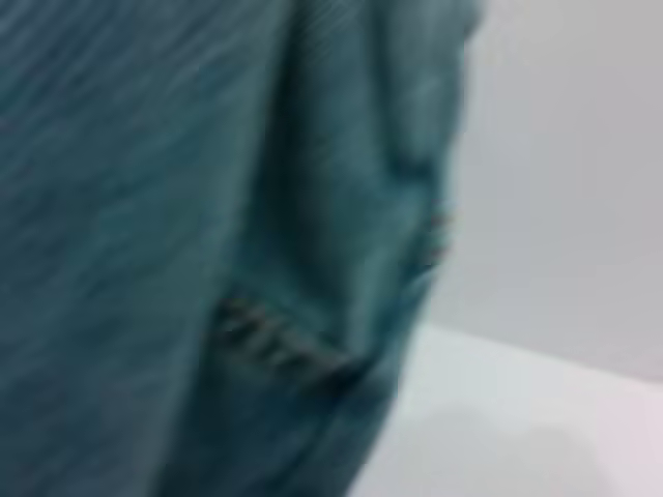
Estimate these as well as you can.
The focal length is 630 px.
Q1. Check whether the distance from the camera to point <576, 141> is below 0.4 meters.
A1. Yes.

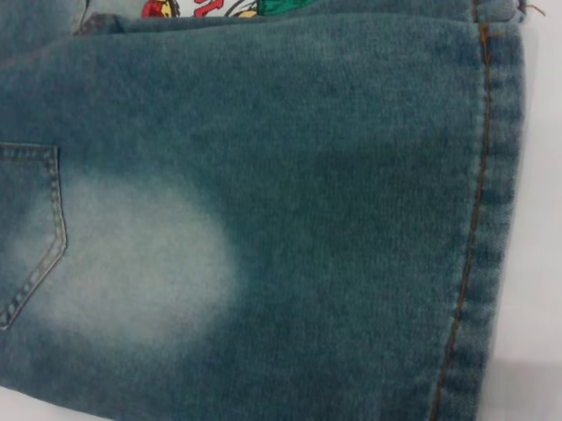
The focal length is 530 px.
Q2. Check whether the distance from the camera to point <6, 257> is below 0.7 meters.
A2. Yes.

